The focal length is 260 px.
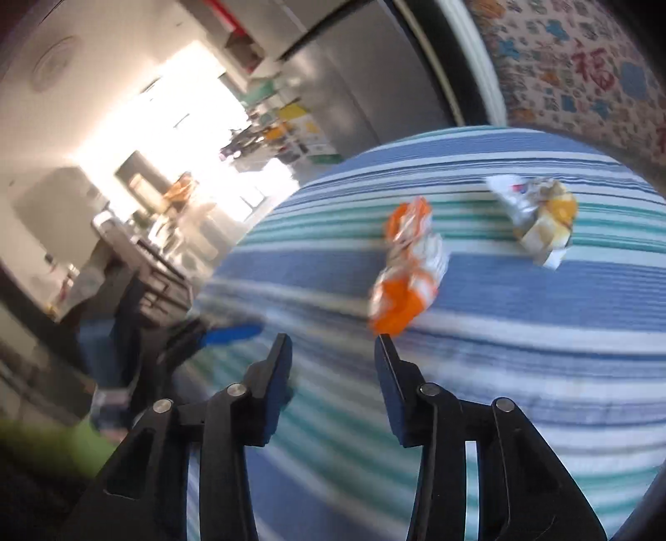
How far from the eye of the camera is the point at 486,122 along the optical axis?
1.867 feet

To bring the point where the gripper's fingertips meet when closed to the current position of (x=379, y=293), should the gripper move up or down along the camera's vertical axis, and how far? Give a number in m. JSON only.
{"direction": "up", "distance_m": 0.026}

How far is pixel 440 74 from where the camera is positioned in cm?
54.7

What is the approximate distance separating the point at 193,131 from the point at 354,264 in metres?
3.19

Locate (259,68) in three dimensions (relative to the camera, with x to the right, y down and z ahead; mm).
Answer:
(-543, -1575, 1429)

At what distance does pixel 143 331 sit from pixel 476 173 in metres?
0.35

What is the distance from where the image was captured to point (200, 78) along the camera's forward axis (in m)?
1.96

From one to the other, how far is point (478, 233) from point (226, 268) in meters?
0.33

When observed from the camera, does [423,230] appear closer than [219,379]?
Yes

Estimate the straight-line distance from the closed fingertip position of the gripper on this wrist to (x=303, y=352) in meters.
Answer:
0.07

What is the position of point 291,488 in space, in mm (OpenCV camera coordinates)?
(-25, 138, 122)

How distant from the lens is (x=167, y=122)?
2150 mm

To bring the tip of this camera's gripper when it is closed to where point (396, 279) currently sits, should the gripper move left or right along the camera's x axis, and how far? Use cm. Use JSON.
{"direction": "right", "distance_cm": 3.7}

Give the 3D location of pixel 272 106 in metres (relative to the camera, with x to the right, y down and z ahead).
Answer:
(-0.445, -1.294, 1.631)

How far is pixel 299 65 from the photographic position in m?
0.94

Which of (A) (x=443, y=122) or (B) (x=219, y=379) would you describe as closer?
(B) (x=219, y=379)

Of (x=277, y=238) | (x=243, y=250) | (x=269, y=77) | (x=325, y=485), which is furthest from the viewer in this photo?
(x=269, y=77)

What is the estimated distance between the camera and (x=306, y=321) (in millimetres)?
209

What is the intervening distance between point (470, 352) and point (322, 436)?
10.4 centimetres

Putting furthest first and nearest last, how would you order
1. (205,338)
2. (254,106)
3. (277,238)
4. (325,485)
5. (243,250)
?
(254,106)
(243,250)
(277,238)
(205,338)
(325,485)

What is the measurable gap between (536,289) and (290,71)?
1447 mm

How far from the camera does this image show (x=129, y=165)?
2237mm

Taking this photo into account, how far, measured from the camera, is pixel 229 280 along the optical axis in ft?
1.09

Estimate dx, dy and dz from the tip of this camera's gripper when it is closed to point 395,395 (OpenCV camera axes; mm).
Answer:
(21, 4, -52)

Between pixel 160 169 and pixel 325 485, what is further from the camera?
pixel 160 169

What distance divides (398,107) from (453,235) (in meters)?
0.89

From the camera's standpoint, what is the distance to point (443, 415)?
0.06m
